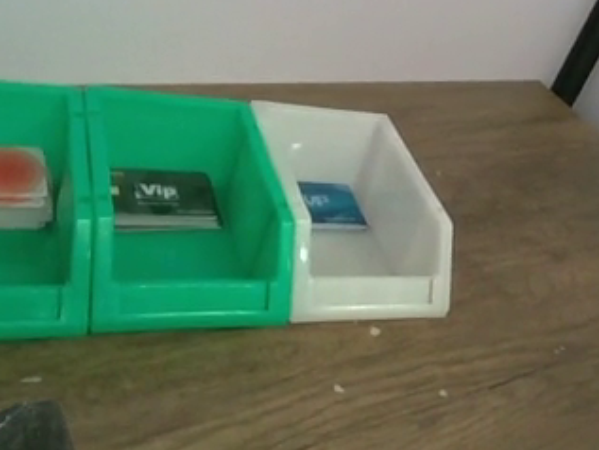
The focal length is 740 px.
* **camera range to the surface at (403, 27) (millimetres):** 813
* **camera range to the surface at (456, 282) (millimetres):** 605
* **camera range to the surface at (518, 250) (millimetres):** 663
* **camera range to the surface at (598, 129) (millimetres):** 909
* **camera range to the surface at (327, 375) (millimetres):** 500
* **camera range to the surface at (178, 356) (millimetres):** 484
